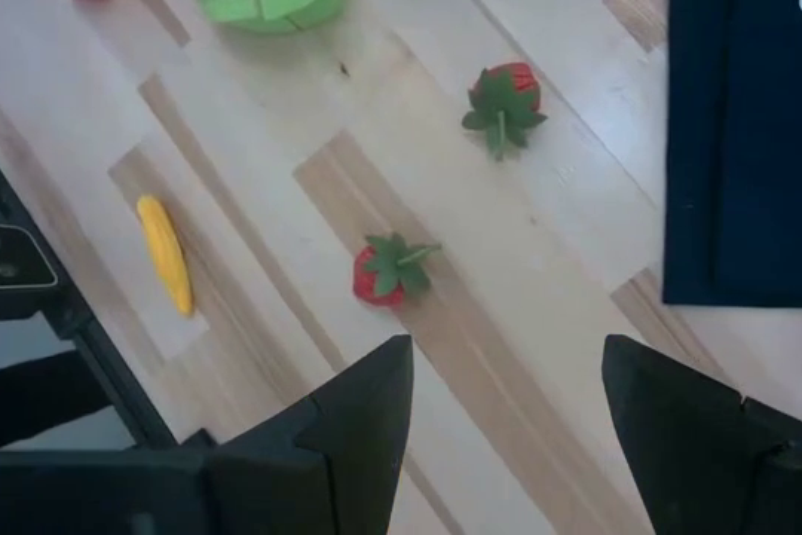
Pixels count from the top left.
The z-distance from the camera to the dark blue flat rectangle is 8.4 inches.
The z-distance from the camera to the little yellow pepper is 10.1 inches.
The z-distance from the camera to the small red strawberry is 8.5 inches.
Aligning the TCP with the little yellow pepper requires a shift to the left.
The arm's lateral step to align the jaws with the dark blue flat rectangle is 5.4 inches right.
The gripper-frame vertical offset from the gripper line to the dark blue flat rectangle comes out to 1.0 inches up.
